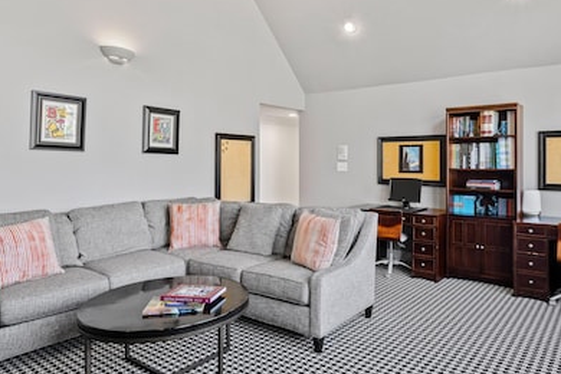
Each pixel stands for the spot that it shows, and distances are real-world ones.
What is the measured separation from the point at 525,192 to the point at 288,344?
3.05 m

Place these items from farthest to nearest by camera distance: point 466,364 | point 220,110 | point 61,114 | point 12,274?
point 220,110, point 61,114, point 12,274, point 466,364

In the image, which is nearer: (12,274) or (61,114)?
(12,274)

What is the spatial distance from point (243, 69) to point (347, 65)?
55.2 inches

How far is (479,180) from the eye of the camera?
4.68 m

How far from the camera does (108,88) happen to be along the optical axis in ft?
14.3

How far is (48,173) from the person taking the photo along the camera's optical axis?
13.1ft

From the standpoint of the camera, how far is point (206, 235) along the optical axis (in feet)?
14.5

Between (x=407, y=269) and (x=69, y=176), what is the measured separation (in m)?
3.86

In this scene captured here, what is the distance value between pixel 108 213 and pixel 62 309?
1173mm

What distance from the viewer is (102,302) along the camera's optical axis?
2.70m

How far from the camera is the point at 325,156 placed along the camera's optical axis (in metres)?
6.42

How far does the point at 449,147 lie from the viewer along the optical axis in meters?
4.74

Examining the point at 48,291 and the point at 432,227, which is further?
the point at 432,227

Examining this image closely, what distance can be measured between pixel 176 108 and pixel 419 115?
3042 millimetres

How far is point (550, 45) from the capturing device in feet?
13.2

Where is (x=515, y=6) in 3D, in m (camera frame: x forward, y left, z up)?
(3.87, -2.36, 1.81)

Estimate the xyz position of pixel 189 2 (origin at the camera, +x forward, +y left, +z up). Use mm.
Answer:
(4833, 1009, 2104)

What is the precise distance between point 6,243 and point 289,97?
4.09 meters

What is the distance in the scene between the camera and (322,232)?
3.39 meters

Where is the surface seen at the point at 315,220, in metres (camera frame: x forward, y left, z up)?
(3.51, -0.31, -0.28)

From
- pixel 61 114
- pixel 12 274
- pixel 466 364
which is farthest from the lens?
pixel 61 114
